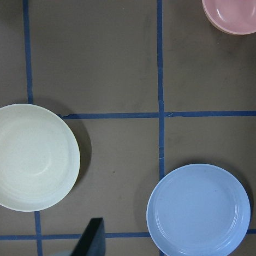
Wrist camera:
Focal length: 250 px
the pink bowl near 242,15 forward offset from the gripper tips along the approach axis: 0.335m.
planar fingertip move to the pink bowl near 242,15: 0.136m to the right, 0.236m up.
